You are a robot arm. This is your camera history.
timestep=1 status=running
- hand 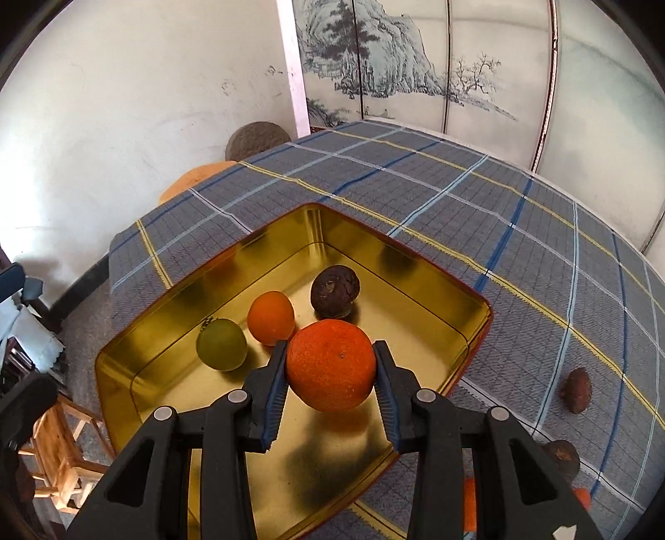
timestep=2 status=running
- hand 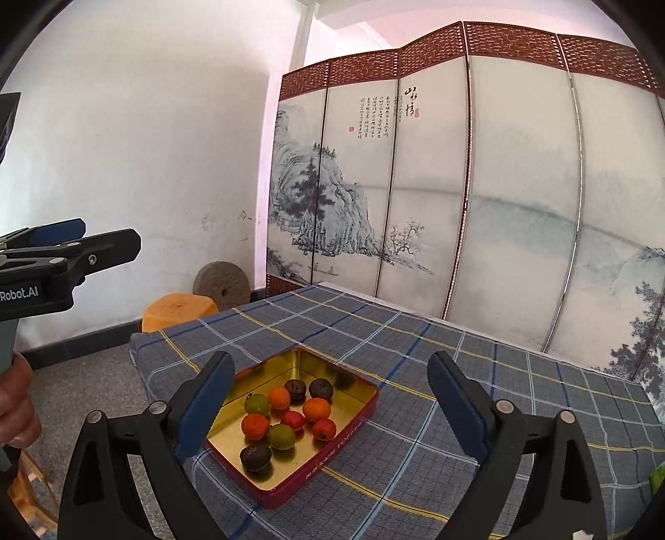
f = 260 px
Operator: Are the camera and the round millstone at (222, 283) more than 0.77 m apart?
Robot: yep
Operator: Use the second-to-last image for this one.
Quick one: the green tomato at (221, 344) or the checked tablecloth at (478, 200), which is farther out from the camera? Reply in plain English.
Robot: The checked tablecloth, by depth.
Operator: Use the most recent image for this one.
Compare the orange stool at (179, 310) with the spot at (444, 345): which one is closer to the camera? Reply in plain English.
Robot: I'd say the spot at (444, 345).
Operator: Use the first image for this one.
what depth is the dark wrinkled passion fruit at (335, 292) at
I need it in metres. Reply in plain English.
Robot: 0.180 m or so.
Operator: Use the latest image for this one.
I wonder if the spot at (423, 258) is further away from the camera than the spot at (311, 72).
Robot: nope
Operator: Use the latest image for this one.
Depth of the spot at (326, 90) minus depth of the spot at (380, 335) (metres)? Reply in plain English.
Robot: It's 0.736 m farther away.
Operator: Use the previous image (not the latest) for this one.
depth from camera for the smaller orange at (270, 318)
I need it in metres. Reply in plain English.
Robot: Approximately 0.167 m.
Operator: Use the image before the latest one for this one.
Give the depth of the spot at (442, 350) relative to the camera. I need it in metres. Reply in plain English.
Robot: I'd estimate 0.168 m.
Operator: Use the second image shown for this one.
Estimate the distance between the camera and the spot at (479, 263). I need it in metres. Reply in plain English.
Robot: 0.900 m from the camera.
